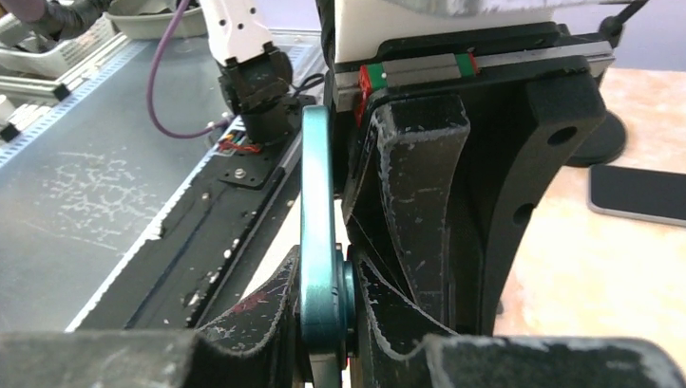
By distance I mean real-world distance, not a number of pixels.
The Euclidean distance from point (177,146) to point (199,248) measures 20.9 cm.
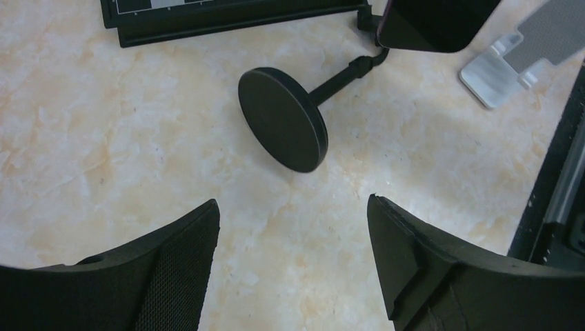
The Euclidean distance from point (457,35) to point (243,240) measures 27.0 cm.
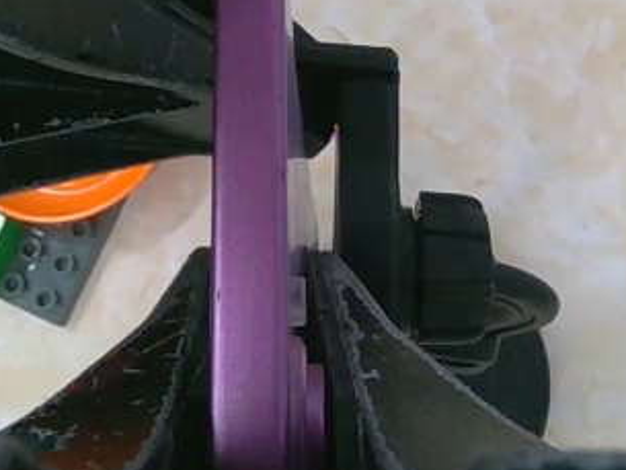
The Euclidean distance from point (429,21) to point (604,376) measures 16.7 cm.
